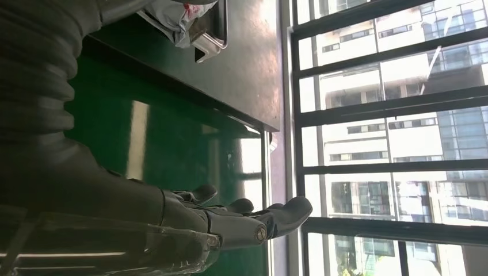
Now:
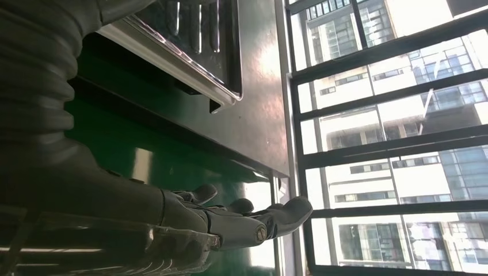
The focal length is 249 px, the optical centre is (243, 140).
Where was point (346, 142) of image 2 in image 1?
[345, 101]
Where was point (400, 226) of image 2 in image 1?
[389, 184]
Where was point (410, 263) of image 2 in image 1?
[395, 216]
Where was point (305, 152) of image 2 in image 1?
[302, 110]
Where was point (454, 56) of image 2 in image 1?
[469, 11]
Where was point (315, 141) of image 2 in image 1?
[314, 100]
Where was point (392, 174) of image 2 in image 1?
[387, 134]
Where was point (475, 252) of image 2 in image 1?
[456, 208]
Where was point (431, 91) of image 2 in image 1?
[439, 49]
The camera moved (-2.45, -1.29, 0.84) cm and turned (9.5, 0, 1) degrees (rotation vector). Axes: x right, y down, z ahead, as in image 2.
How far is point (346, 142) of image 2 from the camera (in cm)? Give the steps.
Same point in image 1: (345, 101)
Lens distortion: small
Without the rotation = (345, 101) rotated by (-9.5, 0, -1) degrees = (343, 141)
Shift in x = 343 − 346 = -3 px, too small to triangulate
Depth by eye ≈ 290.7 cm
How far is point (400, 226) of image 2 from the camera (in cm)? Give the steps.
Same point in image 1: (389, 184)
Lens distortion: small
Without the rotation = (389, 184) rotated by (-9.5, 0, -1) degrees = (397, 226)
Shift in x = 397 − 400 = -3 px, too small to triangulate
Depth by eye ≈ 242.5 cm
